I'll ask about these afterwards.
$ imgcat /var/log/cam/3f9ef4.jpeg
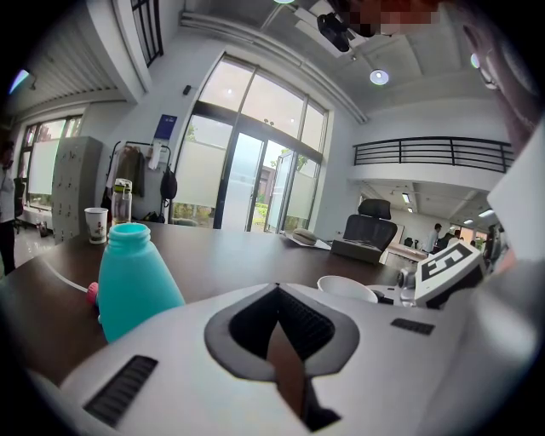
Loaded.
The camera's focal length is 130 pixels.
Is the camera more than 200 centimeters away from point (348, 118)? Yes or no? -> yes
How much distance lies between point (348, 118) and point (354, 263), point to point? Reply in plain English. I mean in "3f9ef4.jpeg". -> Approximately 518 centimeters.
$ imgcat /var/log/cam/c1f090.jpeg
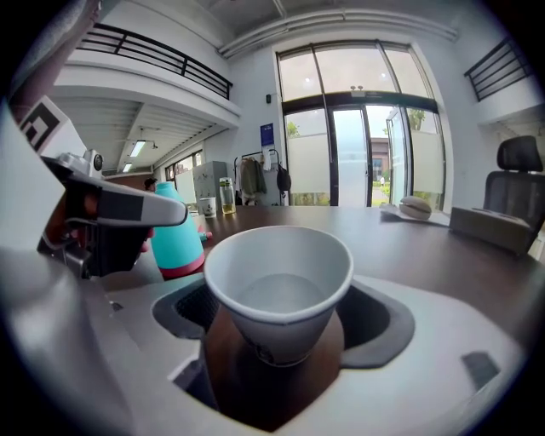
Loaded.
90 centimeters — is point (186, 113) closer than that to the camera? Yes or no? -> no
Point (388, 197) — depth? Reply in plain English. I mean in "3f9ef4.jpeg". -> Depth: 445 centimeters.
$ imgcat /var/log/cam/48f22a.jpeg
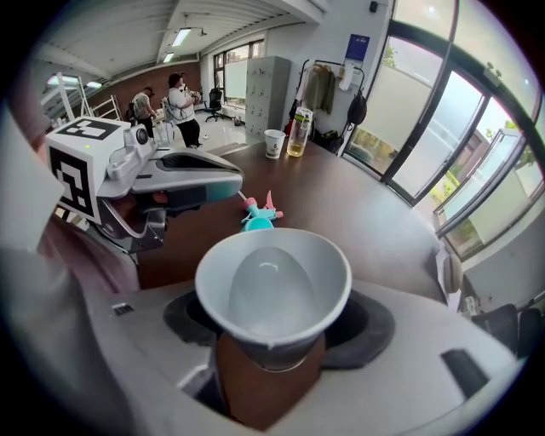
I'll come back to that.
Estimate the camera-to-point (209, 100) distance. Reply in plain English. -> Maybe 369 centimeters.
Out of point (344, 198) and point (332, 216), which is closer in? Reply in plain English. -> It looks like point (332, 216) is nearer.
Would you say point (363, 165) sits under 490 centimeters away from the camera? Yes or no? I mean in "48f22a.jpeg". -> yes
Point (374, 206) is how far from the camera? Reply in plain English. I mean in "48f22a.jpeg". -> Its depth is about 37 centimeters.
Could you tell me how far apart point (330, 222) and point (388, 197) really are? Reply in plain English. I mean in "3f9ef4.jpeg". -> Best guess: 341 centimeters.
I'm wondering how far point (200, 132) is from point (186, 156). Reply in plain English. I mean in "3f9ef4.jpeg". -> 57 centimeters or so.
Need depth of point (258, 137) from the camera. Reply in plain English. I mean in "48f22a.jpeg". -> Estimated at 297 centimeters.
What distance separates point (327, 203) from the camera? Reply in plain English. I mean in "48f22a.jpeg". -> About 34 centimeters from the camera.
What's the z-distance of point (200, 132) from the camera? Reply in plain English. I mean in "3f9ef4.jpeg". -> Its depth is about 205 centimeters.
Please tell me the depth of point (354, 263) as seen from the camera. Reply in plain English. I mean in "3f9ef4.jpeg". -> 47 centimeters from the camera.
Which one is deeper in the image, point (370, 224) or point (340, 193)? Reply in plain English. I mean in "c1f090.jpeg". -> Probably point (340, 193).
